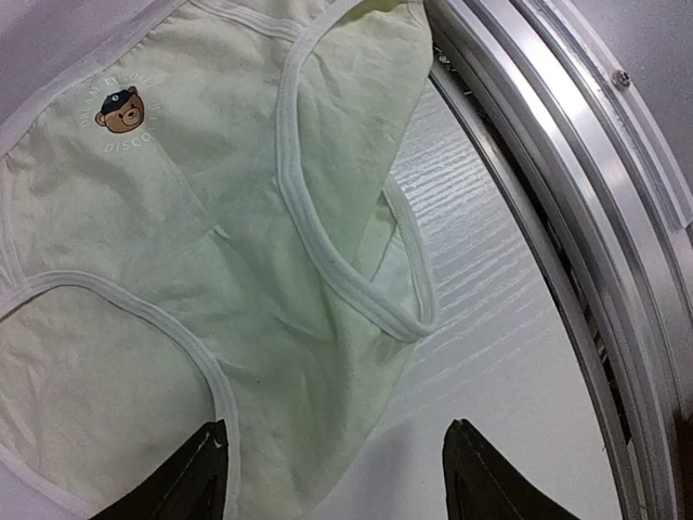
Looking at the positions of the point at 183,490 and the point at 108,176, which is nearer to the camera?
the point at 183,490

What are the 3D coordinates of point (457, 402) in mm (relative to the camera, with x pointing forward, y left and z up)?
(129, -47, -57)

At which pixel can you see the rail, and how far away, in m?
(562, 164), 0.139 m

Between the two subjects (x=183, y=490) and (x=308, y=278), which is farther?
(x=308, y=278)

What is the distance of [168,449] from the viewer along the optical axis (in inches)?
4.67

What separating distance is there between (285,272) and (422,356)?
60 mm

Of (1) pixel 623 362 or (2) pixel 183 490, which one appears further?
(1) pixel 623 362

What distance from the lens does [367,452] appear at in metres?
0.124

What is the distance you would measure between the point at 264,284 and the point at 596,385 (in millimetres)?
154

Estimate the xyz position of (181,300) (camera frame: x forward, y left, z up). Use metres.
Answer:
(0.128, 0.057, -0.017)

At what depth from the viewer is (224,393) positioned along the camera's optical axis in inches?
4.86

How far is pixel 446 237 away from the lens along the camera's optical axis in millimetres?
139

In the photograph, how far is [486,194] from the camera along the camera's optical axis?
14.4cm

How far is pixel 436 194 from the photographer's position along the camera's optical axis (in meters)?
0.142

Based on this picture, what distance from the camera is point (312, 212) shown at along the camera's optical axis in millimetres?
129

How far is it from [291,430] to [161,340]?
58mm

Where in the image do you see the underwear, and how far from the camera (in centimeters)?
(206, 229), 13.3 centimeters

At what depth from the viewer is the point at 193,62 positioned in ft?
0.475

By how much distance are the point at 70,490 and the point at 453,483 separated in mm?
157
